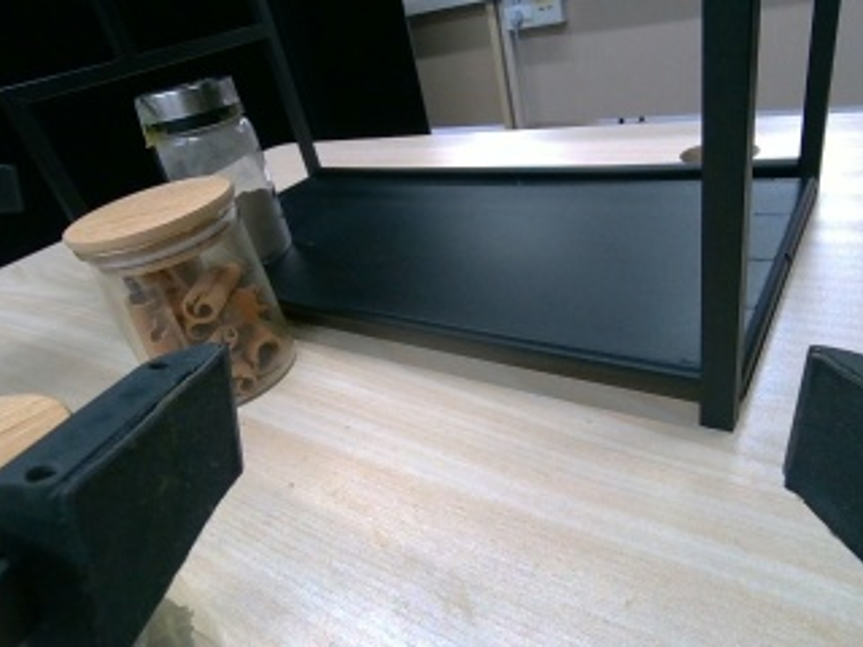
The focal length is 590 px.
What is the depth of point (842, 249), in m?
0.333
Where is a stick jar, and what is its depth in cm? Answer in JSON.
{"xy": [190, 287], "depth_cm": 29.1}
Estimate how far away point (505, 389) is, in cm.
28.5
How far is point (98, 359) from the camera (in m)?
0.395
